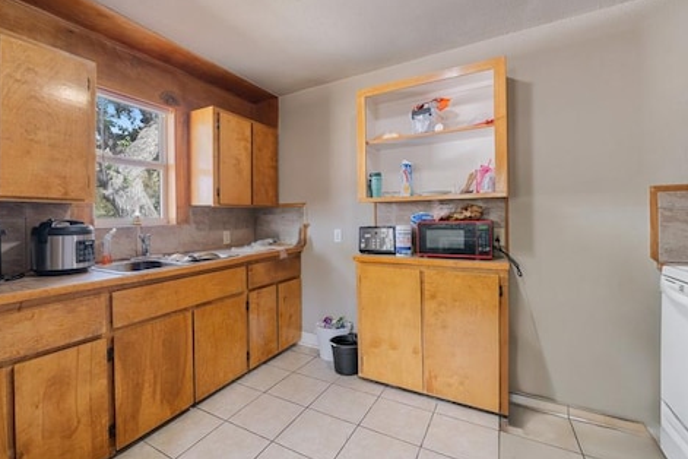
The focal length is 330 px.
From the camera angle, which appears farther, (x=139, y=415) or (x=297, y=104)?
(x=297, y=104)

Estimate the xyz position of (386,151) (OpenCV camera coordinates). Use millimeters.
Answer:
(330, -653, 2757)

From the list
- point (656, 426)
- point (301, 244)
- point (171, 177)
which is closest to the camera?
point (656, 426)

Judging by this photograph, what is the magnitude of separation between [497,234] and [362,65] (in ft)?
5.49

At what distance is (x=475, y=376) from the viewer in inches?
84.5

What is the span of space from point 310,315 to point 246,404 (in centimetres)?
108

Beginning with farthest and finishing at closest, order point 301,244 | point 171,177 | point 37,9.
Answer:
point 301,244
point 171,177
point 37,9

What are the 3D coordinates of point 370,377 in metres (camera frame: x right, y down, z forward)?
(0.17, 1.10, 2.48)

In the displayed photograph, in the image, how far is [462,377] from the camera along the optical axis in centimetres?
219

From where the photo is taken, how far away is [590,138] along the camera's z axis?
2.13 meters

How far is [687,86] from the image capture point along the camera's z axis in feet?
6.35

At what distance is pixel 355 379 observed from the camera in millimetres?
2544

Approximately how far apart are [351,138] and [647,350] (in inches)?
94.8

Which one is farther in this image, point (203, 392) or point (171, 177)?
point (171, 177)

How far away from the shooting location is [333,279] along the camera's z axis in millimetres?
3018

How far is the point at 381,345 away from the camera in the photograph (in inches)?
95.8

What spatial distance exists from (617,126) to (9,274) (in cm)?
351

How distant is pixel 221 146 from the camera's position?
2614 millimetres

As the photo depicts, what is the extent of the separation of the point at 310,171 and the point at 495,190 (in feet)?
5.32

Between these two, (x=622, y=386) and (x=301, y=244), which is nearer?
(x=622, y=386)

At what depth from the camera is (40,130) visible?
4.97 feet

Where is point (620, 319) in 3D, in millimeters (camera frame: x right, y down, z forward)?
(1604, 525, 2094)

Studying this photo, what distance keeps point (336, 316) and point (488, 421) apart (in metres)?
1.37
